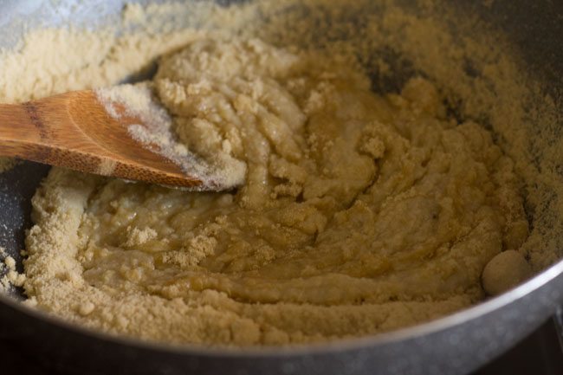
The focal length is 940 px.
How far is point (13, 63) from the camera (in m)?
0.434
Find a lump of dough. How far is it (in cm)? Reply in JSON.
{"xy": [505, 272], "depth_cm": 36.8}
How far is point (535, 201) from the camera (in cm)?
40.9
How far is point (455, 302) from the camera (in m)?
0.363
